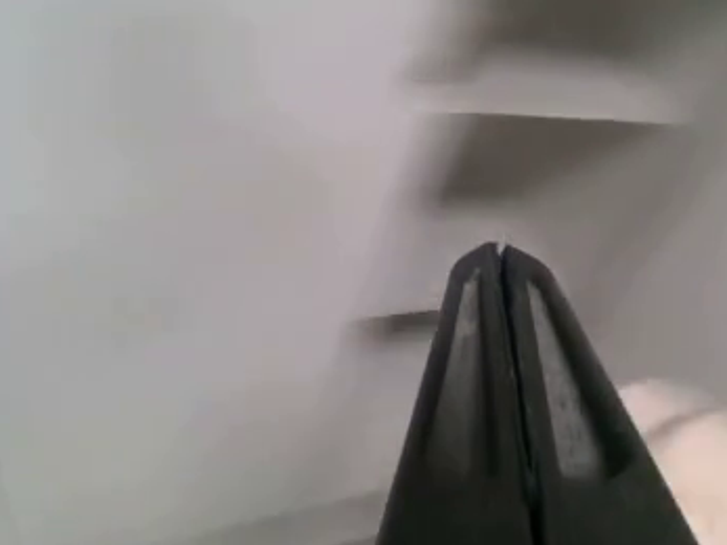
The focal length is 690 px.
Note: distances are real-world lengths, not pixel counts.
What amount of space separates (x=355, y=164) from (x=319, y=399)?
0.17 meters

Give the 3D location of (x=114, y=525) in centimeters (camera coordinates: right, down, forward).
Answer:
(-14.4, 14.7, 40.9)

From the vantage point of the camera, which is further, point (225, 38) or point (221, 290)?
point (221, 290)

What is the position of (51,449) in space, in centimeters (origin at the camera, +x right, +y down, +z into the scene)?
(-15.0, 8.6, 34.7)

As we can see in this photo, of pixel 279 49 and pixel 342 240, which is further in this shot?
pixel 342 240

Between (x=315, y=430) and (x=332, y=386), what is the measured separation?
41 millimetres

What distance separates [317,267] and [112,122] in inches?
4.89

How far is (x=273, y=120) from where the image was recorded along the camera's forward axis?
283 millimetres

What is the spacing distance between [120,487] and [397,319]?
0.589ft

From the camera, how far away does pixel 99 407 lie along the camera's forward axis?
1.122 feet

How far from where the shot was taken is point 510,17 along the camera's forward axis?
0.30 meters

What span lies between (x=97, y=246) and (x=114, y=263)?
1.1 centimetres

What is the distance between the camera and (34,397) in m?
0.32

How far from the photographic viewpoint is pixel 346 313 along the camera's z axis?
38.0 cm

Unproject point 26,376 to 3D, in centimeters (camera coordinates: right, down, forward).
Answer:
(-14.4, 4.5, 31.0)

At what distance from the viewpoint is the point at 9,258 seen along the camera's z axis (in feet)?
0.89

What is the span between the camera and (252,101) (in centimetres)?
27.4

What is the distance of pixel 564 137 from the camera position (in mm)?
367

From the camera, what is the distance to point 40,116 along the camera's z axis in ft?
0.80

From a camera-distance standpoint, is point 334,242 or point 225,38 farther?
point 334,242

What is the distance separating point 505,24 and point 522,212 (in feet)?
0.40
